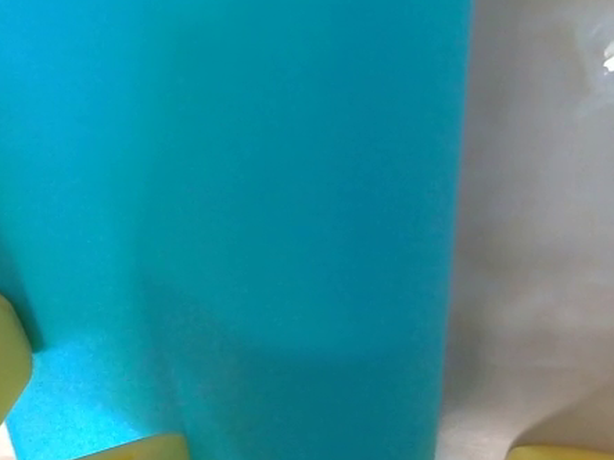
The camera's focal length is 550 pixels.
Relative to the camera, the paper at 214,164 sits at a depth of 0.074 m.
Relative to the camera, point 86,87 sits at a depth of 0.075 m.
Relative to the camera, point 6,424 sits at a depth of 0.109 m.
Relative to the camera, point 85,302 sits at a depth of 0.089 m.
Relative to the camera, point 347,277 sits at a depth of 0.074 m.
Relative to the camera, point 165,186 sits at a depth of 0.077 m.
